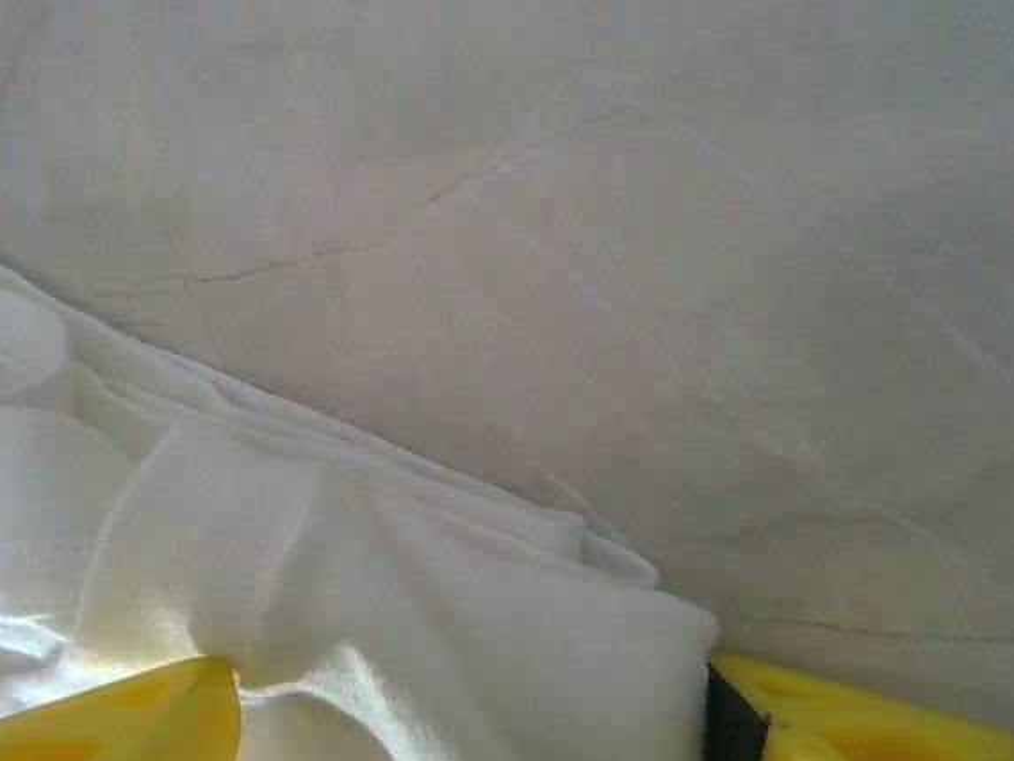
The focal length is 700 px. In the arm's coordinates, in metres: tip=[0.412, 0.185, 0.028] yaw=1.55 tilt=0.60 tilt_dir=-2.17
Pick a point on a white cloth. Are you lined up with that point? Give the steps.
White cloth: pixel (473, 676)
Spot straight below the gripper: (457, 692)
Offset right in the picture ≈ 0.008 m
Offset up in the picture ≈ 0.008 m
Picture right, in the arm's axes = (cos(yaw), sin(yaw)) = (cos(1.55), sin(1.55)) = (0.021, 1.000)
Picture up, in the arm's axes = (-sin(yaw), cos(yaw)) = (-1.000, 0.021)
Move = offset right * picture right + offset up * picture up = 0.008 * (0.021, 1.000) + 0.008 * (-1.000, 0.021) = (-0.008, 0.008) m
Goal = tip + move = (0.412, 0.185) + (-0.008, 0.008) = (0.404, 0.193) m
Length of the move = sqrt((-0.008)^2 + 0.008^2) = 0.011 m
Lined up (within 0.02 m)? 0.011 < 0.02, so yes
